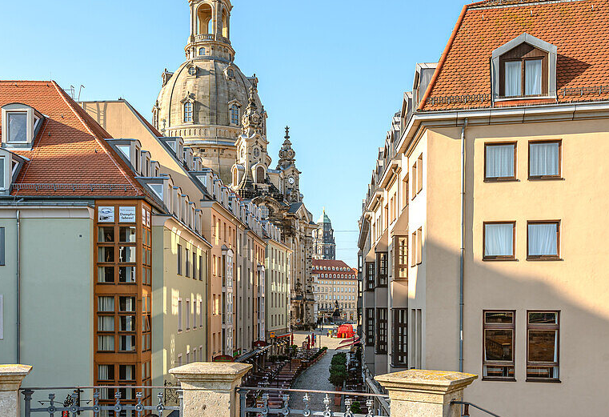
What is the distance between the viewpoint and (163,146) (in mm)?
36916

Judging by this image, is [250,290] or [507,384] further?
[250,290]

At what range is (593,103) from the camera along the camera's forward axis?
20005mm

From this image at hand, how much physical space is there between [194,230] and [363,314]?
40.7ft

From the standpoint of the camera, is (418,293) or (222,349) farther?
(222,349)

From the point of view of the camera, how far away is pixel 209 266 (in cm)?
3926

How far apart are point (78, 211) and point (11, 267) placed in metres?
3.08

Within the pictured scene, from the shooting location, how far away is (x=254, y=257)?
6593 cm

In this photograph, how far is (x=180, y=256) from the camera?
3138cm

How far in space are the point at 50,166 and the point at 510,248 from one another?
53.4ft

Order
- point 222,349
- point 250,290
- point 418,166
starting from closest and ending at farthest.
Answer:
1. point 418,166
2. point 222,349
3. point 250,290

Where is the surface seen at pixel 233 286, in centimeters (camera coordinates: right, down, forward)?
(-518, 564, 5002)

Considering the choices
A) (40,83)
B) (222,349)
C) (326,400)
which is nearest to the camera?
(326,400)

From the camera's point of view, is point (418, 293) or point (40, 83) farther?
point (40, 83)

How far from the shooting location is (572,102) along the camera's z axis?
20237 mm

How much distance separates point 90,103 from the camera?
3506cm

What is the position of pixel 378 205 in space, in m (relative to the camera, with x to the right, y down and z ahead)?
(4.43, -0.19, 42.48)

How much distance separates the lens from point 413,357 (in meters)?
23.0

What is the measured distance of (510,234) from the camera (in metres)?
20.7

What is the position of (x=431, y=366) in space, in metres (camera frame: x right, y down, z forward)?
(3.72, 4.66, 20.63)

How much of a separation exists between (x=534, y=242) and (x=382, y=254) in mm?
12561

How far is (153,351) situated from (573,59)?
17700 millimetres

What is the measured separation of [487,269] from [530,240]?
1452 millimetres
